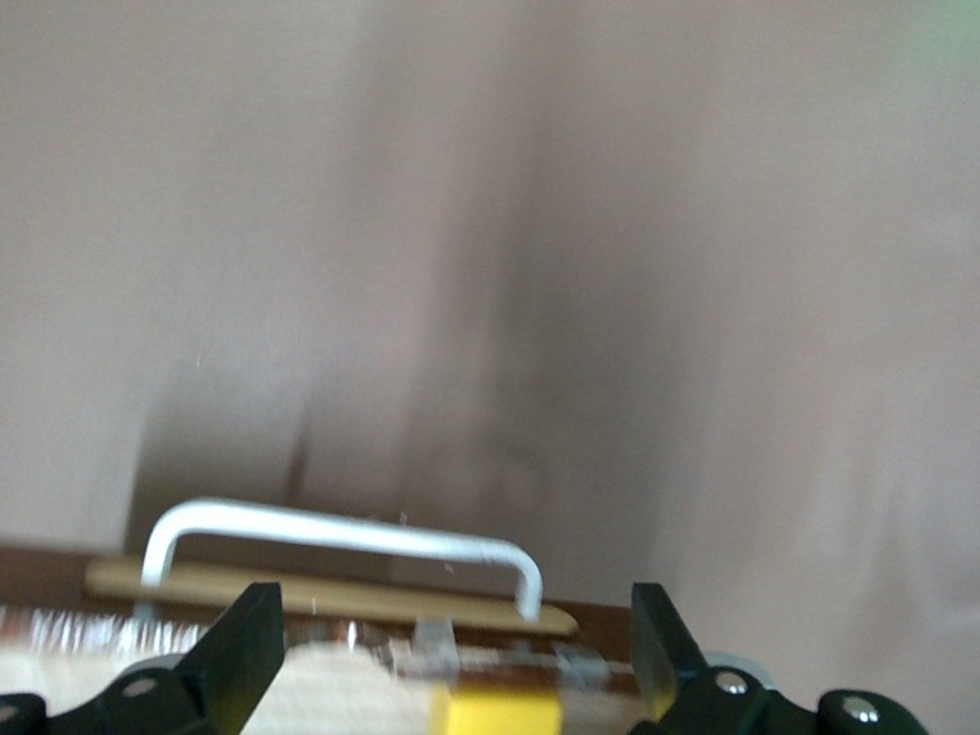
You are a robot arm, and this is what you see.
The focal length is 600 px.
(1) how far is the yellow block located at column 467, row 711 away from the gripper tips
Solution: 106 mm
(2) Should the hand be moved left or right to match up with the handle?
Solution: left
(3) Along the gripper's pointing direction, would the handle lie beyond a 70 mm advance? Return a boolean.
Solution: true
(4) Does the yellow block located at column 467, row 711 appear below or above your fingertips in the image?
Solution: below
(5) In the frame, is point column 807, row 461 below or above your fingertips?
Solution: above
